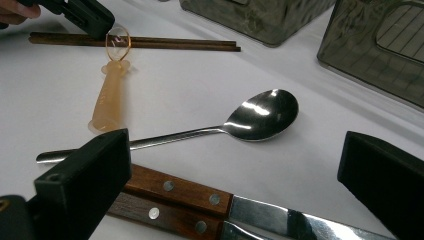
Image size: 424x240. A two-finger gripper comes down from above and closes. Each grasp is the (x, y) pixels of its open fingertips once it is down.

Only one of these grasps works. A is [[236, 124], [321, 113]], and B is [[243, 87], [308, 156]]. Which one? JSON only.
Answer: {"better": "B", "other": "slips"}

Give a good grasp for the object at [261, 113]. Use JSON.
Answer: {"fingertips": [[229, 97], [303, 147]]}

